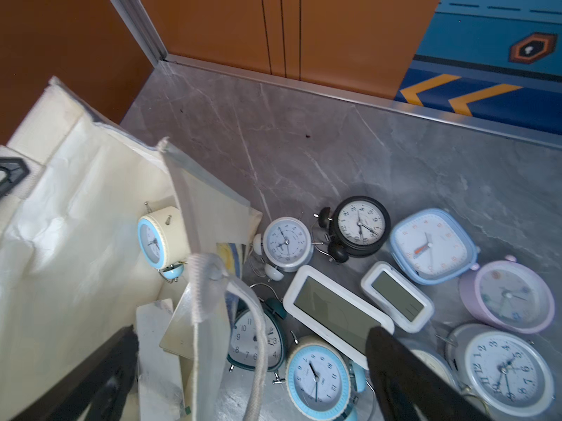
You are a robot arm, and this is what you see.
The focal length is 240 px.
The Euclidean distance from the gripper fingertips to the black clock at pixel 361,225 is 319 mm.
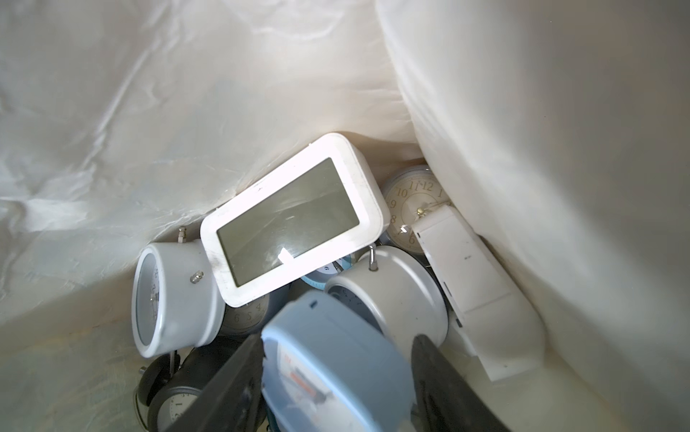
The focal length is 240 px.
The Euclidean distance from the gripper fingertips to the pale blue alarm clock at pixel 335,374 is 9 mm.
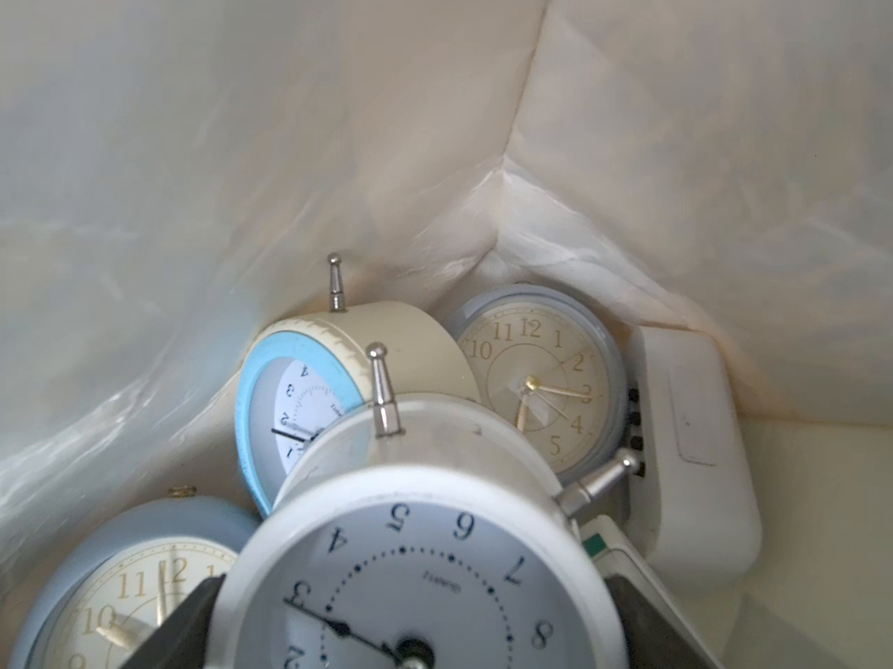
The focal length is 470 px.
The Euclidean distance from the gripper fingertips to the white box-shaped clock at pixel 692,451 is 121 mm.
